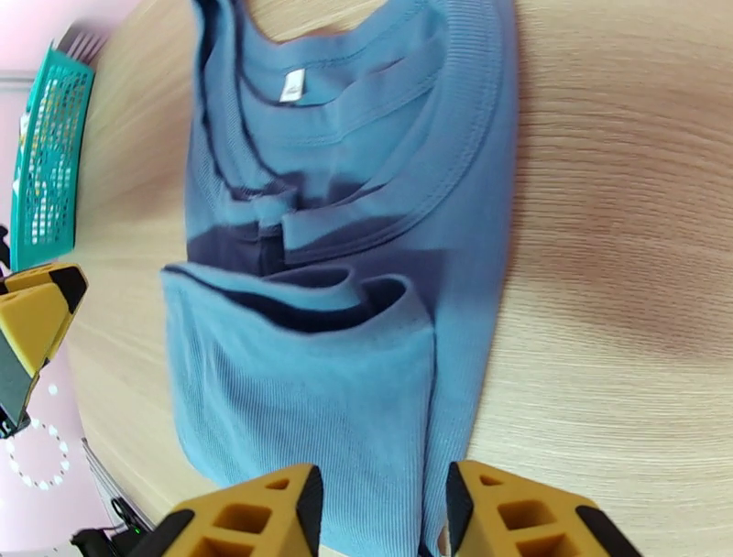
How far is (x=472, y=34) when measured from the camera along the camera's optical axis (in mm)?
117

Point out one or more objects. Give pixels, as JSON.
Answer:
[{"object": "teal mesh basket", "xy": [50, 156]}]

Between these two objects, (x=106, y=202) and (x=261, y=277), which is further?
(x=106, y=202)

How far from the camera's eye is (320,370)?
6.29 inches

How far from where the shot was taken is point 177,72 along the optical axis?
236 millimetres

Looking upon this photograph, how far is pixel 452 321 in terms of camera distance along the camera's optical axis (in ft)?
0.459

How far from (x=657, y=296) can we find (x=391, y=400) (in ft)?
0.360

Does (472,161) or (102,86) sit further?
(102,86)

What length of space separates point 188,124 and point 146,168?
0.072 m

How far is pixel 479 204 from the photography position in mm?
129

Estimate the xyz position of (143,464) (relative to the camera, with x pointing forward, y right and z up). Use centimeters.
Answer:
(34.3, -27.5, -20.5)

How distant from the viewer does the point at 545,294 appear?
5.08 inches

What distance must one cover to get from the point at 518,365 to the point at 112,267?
1.222 feet

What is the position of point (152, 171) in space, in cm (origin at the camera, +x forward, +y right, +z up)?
(25.8, -18.3, 9.3)

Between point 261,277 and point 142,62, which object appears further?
point 142,62

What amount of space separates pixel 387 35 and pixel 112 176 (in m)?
0.324

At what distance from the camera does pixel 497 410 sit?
0.142 meters

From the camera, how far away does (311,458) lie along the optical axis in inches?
6.49
